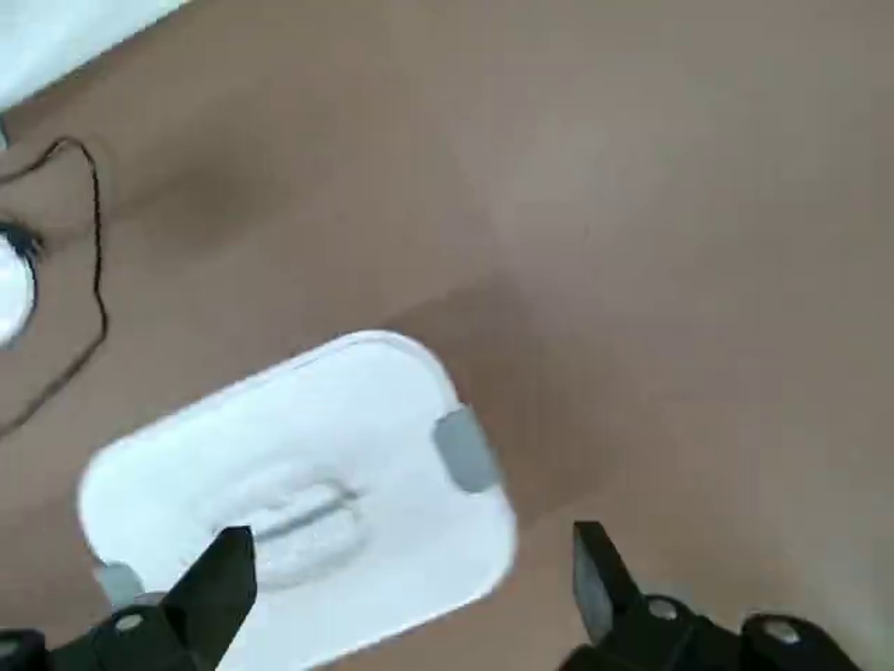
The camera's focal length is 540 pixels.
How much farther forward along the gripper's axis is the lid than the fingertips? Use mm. About 263mm
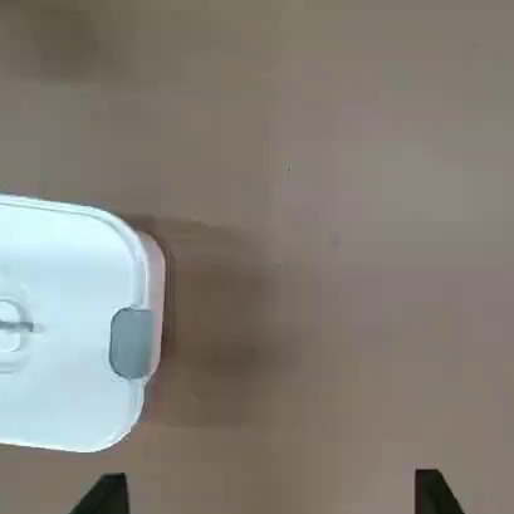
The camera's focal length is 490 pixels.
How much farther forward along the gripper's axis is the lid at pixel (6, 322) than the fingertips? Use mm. About 301mm
